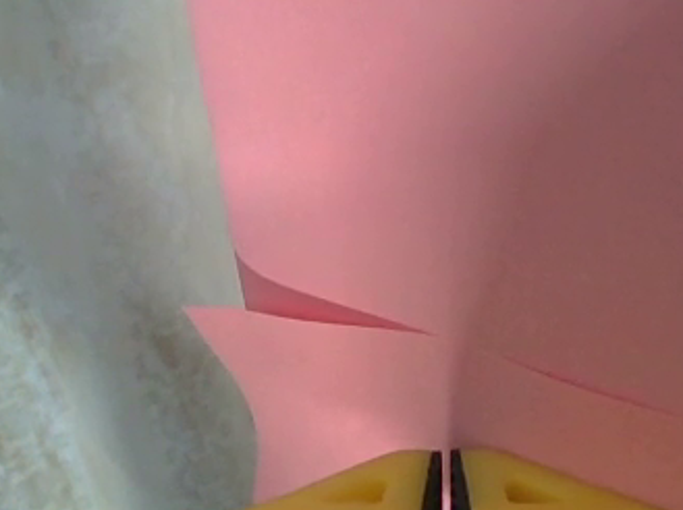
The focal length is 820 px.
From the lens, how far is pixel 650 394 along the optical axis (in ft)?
0.226

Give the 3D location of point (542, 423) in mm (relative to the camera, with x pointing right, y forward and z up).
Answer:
(20, 82, -17)

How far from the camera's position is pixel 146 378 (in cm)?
17.4

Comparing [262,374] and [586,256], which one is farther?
[262,374]

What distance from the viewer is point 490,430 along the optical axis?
89 mm

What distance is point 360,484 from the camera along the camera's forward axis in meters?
0.084

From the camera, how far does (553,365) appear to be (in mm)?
77

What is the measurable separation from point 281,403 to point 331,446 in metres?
0.012

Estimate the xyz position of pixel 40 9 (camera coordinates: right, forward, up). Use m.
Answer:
(-0.056, 0.156, 0.046)

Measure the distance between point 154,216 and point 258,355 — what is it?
0.110ft

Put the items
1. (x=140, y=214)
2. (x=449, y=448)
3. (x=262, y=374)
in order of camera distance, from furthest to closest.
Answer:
(x=140, y=214) > (x=262, y=374) > (x=449, y=448)

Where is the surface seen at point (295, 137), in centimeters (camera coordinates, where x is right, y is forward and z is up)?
(-0.5, 10.0, 1.4)

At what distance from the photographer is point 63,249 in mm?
191

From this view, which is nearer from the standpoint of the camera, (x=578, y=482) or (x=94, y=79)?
(x=578, y=482)

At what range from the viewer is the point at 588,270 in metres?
0.070

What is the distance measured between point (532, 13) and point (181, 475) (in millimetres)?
138

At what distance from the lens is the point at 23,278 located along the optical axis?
8.97 inches

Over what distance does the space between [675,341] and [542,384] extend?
18mm

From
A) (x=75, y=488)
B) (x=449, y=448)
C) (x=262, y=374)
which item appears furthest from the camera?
(x=75, y=488)

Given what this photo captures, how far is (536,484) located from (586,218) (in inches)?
1.13

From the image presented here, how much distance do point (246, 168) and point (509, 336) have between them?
47 mm

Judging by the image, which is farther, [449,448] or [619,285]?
[449,448]

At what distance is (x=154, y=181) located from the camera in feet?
0.459
